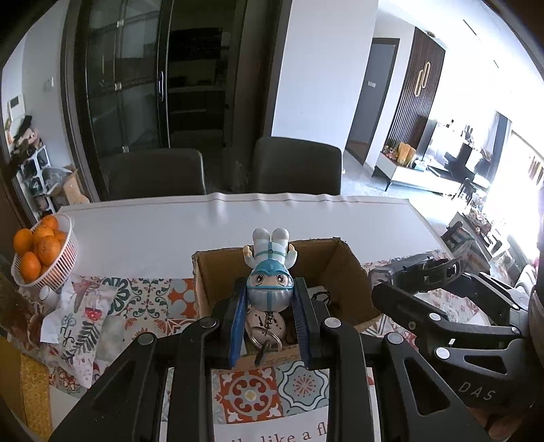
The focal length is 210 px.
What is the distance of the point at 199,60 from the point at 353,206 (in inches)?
124.04

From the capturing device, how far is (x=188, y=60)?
2.14 metres

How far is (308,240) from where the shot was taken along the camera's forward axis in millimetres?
317

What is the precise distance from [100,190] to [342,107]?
82.54 inches

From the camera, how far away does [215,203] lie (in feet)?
1.95

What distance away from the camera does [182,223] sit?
1.711 ft

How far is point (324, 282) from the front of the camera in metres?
0.39

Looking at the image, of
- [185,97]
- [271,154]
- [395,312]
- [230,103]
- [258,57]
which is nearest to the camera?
[395,312]

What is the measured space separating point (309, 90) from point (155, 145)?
115.1 cm

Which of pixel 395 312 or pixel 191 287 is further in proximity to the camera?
pixel 191 287

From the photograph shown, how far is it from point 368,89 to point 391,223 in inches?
135.57

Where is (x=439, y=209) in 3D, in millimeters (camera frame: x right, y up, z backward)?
(2467, 315, -2283)

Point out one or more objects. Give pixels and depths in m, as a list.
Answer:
- small blue-and-white plastic astronaut figurine (270, 268): 0.108 m

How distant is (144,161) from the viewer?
22.45 inches

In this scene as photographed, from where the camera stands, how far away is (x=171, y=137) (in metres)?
2.69

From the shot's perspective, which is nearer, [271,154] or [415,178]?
[271,154]

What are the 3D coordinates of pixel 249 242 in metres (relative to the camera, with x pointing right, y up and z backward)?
(-0.049, -0.027, -0.507)

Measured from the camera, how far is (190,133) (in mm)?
2825
